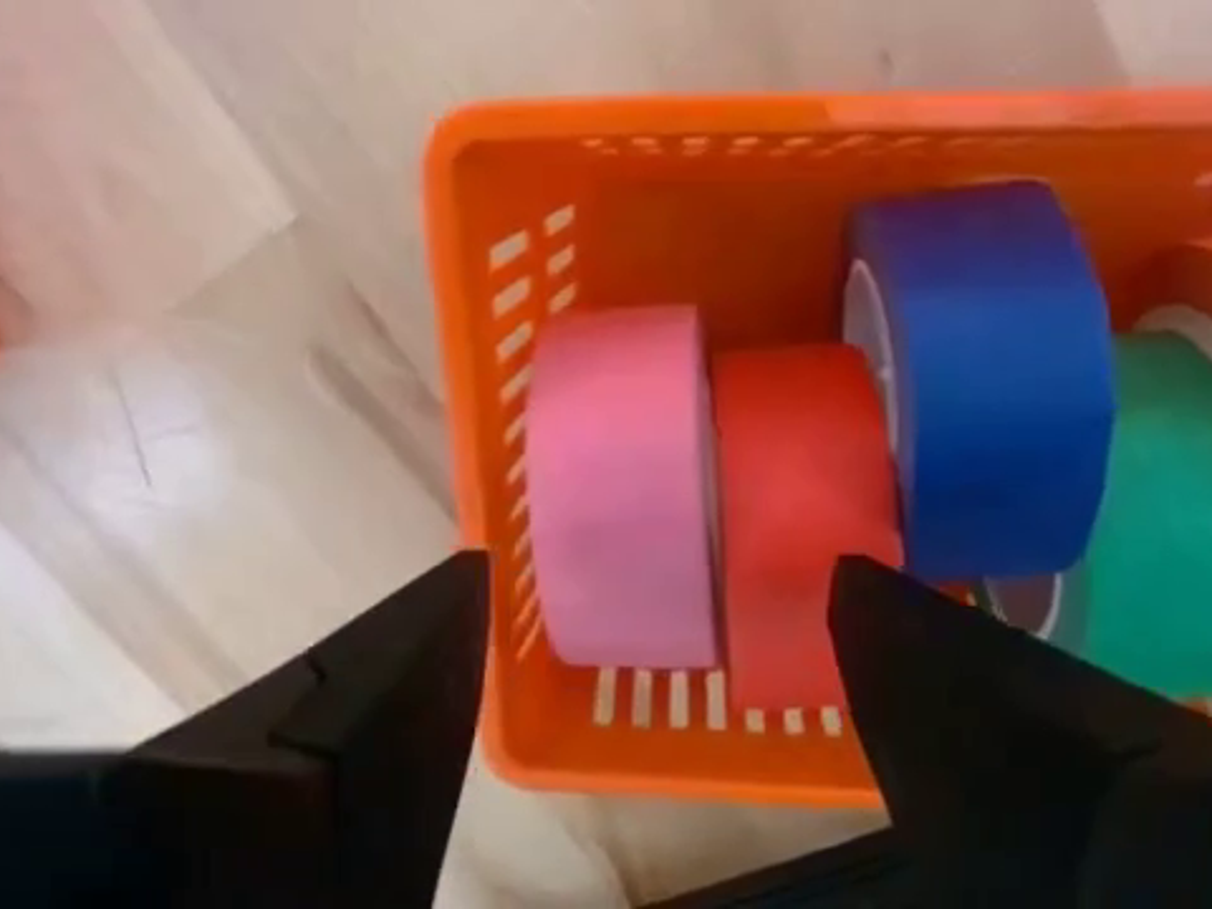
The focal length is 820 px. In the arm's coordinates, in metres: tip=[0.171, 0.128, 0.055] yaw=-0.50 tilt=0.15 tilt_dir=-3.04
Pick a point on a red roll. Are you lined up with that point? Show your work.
Red roll: pixel (796, 516)
Going straight down, the gripper lands at: (672, 595)
Gap right in the picture: about 0.015 m
Gap up in the picture: about 0.010 m
Picture right, in the arm's axes = (cos(yaw), sin(yaw)) = (cos(-0.50), sin(-0.50)) = (0.878, -0.479)
Picture up, in the arm's axes = (-sin(yaw), cos(yaw)) = (0.479, 0.878)
Move = gap right * picture right + gap up * picture up = 0.015 * (0.878, -0.479) + 0.010 * (0.479, 0.878) = (0.018, 0.002) m
Goal = tip + move = (0.171, 0.128) + (0.018, 0.002) = (0.189, 0.130) m
Distance to move = sqrt(0.018^2 + 0.002^2) = 0.018 m
Lined up (within 0.02 m)? 0.018 < 0.02, so yes
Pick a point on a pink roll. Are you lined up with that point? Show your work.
Pink roll: pixel (614, 481)
Going straight down, the gripper lands at: (672, 595)
Gap right in the picture: about -0.008 m
Gap up in the picture: about 0.016 m
Picture right, in the arm's axes = (cos(yaw), sin(yaw)) = (cos(-0.50), sin(-0.50)) = (0.878, -0.479)
Picture up, in the arm's axes = (-sin(yaw), cos(yaw)) = (0.479, 0.878)
Move = gap right * picture right + gap up * picture up = -0.008 * (0.878, -0.479) + 0.016 * (0.479, 0.878) = (0.001, 0.018) m
Goal = tip + move = (0.171, 0.128) + (0.001, 0.018) = (0.172, 0.146) m
Distance to move = sqrt(0.001^2 + 0.018^2) = 0.018 m
Lined up (within 0.02 m)? 0.018 < 0.02, so yes
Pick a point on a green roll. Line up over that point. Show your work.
Green roll: pixel (1190, 516)
Going straight down, the gripper lands at: (672, 595)
Gap right in the picture: about 0.065 m
Gap up in the picture: about 0.013 m
Picture right, in the arm's axes = (cos(yaw), sin(yaw)) = (cos(-0.50), sin(-0.50)) = (0.878, -0.479)
Picture up, in the arm's axes = (-sin(yaw), cos(yaw)) = (0.479, 0.878)
Move = gap right * picture right + gap up * picture up = 0.065 * (0.878, -0.479) + 0.013 * (0.479, 0.878) = (0.063, -0.020) m
Goal = tip + move = (0.171, 0.128) + (0.063, -0.020) = (0.234, 0.108) m
Distance to move = sqrt(0.063^2 + (-0.020)^2) = 0.066 m
Lined up before the move (within 0.02 m)? 0.066 >= 0.02, so no
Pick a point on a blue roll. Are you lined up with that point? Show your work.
Blue roll: pixel (980, 367)
Going straight down, the gripper lands at: (672, 595)
Gap right in the picture: about 0.036 m
Gap up in the picture: about 0.031 m
Picture right, in the arm's axes = (cos(yaw), sin(yaw)) = (cos(-0.50), sin(-0.50)) = (0.878, -0.479)
Picture up, in the arm's axes = (-sin(yaw), cos(yaw)) = (0.479, 0.878)
Move = gap right * picture right + gap up * picture up = 0.036 * (0.878, -0.479) + 0.031 * (0.479, 0.878) = (0.046, 0.010) m
Goal = tip + move = (0.171, 0.128) + (0.046, 0.010) = (0.217, 0.138) m
Distance to move = sqrt(0.046^2 + 0.010^2) = 0.047 m
Lined up (within 0.02 m)? 0.047 >= 0.02, so no
